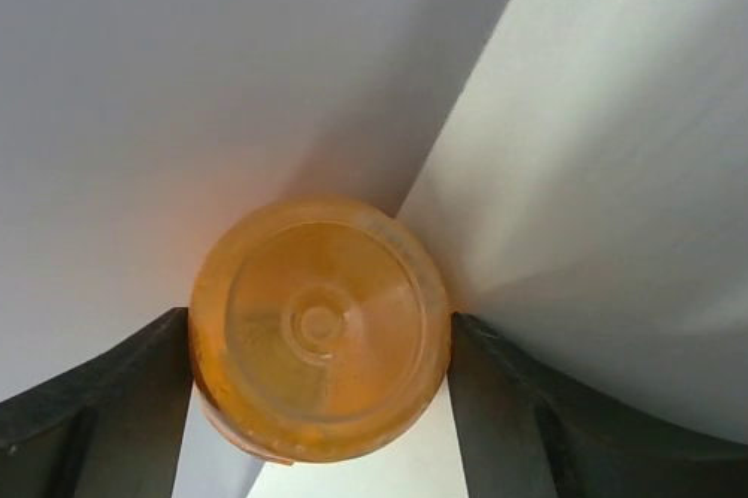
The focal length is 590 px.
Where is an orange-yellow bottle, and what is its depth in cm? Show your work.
Position in the image: (318, 312)
Edges: (319, 200), (319, 461)
Size in pixels = 461 − 200 = 261 px
Physical size ≈ 5.8 cm
Distance from the camera = focal length × physical size ÷ size in pixels = 590 × 5.8 ÷ 261 = 13.1 cm
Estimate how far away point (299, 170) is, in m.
0.161
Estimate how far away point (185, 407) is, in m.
0.135
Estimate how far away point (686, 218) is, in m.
0.080
